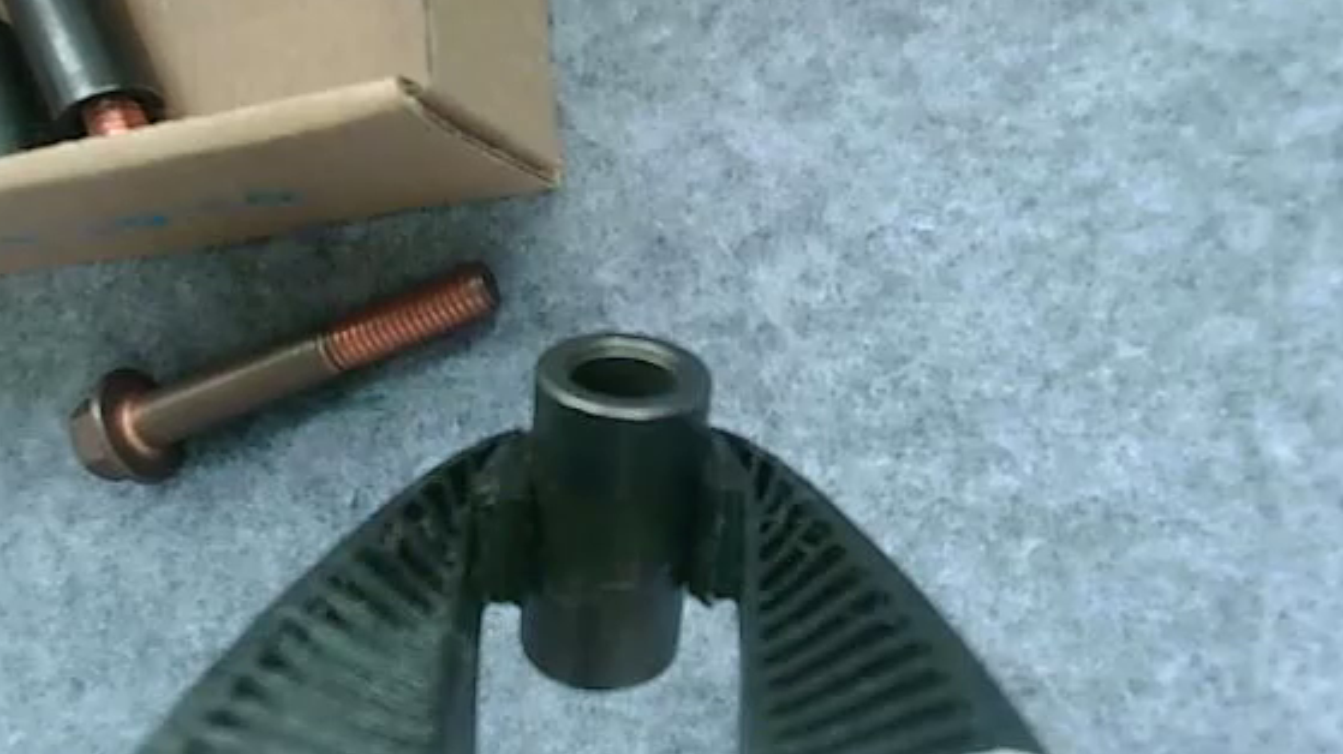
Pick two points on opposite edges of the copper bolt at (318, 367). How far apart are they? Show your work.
True size ~ 7.3 cm
Opposite edges: (73, 443), (493, 314)
Size in pixels = sqrt((493 - 73)**2 + (443 - 314)**2) = 439 px
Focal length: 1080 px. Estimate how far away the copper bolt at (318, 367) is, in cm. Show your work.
Depth = focal length * true size / size in pixels = 1080 * 7.3 / 439 = 18.0 cm
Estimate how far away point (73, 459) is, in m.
0.199
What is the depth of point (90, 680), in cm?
19.2
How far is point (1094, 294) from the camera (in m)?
0.159
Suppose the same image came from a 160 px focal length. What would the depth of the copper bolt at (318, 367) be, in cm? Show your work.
Depth = focal length * true size / size in pixels = 160 * 7.3 / 439 = 2.7 cm
